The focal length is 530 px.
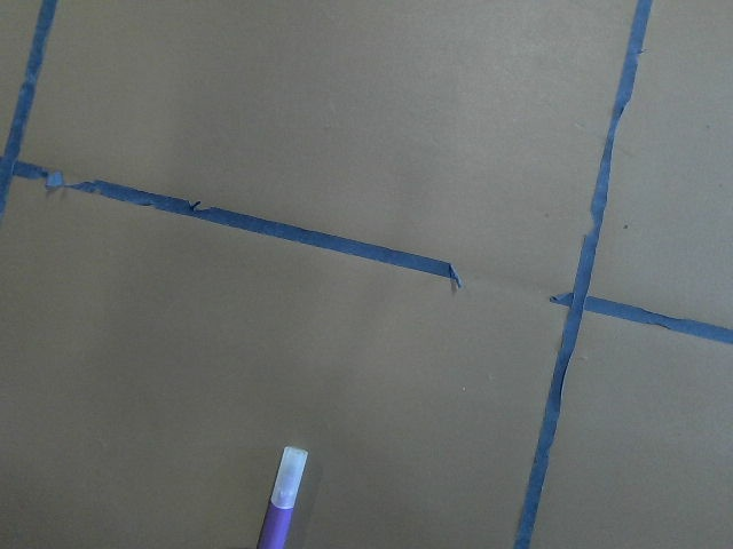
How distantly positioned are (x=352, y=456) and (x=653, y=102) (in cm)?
32.1

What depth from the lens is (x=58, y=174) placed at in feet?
1.17

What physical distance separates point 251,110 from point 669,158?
0.29 metres

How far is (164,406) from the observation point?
353 millimetres

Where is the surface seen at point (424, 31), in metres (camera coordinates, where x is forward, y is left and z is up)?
(0.366, -0.039, 0.167)

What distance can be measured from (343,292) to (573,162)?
18.2cm

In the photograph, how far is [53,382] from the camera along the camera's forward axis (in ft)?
1.16

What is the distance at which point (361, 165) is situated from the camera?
0.36m

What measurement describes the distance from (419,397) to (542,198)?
0.16m

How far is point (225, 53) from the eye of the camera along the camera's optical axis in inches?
14.28

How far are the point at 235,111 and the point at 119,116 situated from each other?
0.08 m

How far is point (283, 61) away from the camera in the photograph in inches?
14.31

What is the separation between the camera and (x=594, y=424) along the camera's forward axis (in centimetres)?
36.0

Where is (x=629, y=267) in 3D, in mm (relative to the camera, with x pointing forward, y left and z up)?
(364, -180, 4)

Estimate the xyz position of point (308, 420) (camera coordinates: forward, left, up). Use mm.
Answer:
(355, 40, -99)

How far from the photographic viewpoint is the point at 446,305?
0.36 metres

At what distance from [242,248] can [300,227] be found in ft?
0.14

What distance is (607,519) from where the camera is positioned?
14.08 inches
